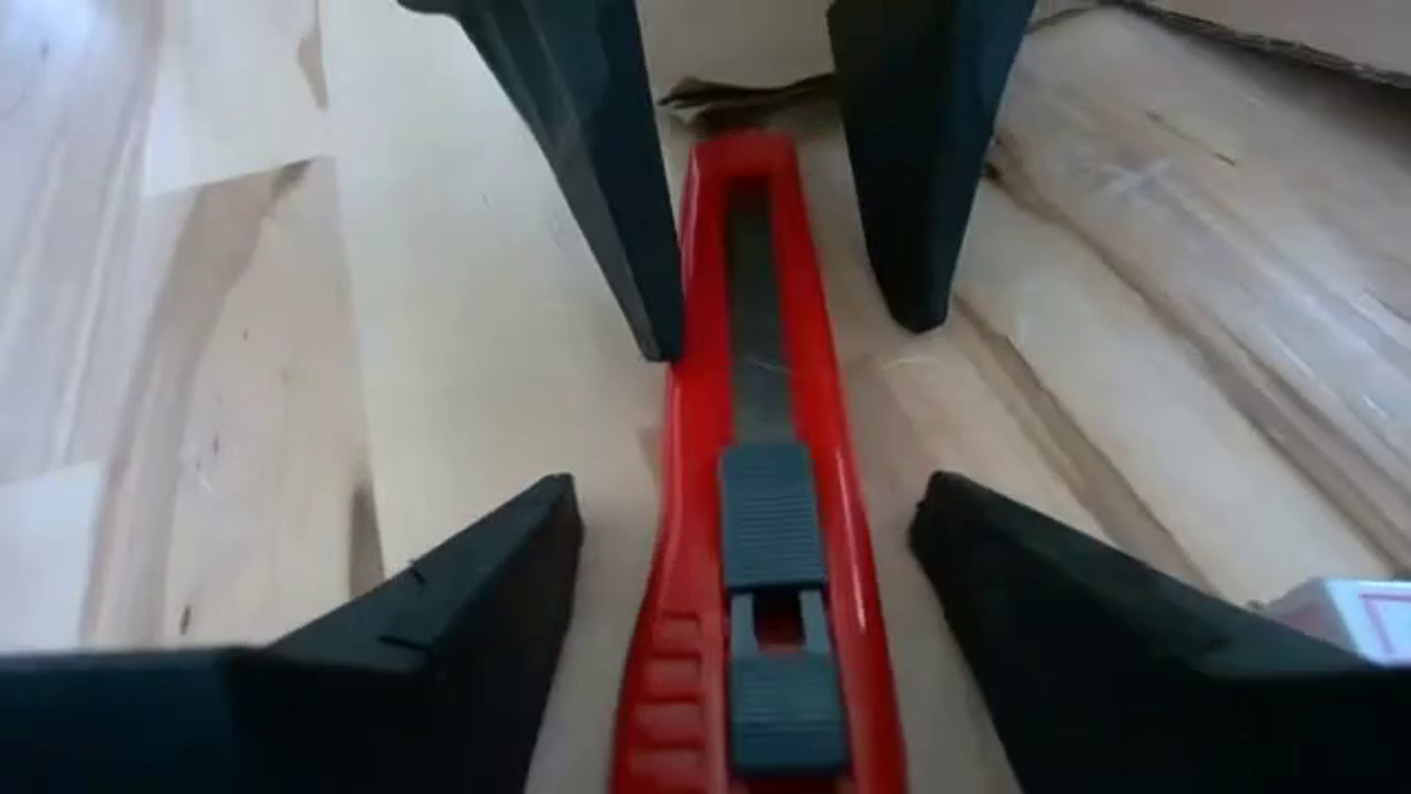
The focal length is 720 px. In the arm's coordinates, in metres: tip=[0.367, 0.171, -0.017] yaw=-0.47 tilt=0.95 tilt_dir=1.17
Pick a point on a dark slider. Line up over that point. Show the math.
Dark slider: pixel (770, 550)
Spot straight below the gripper: (775, 519)
Offset right in the image ~ 0.000 m
Offset up in the image ~ -0.010 m
Image right, in the arm's axes = (cos(yaw), sin(yaw)) = (cos(-0.47), sin(-0.47)) = (0.892, -0.453)
Image up, in the arm's axes = (-sin(yaw), cos(yaw)) = (0.453, 0.892)
Move = offset right * image right + offset up * image up = 0.000 * (0.892, -0.453) + (-0.010) * (0.453, 0.892) = (-0.005, -0.009) m
Goal = tip + move = (0.367, 0.171) + (-0.005, -0.009) = (0.362, 0.162) m
Distance to move = sqrt((-0.005)**2 + (-0.009)**2) = 0.010 m
Lined up before moving (within 0.02 m)? 0.010 < 0.02, so yes
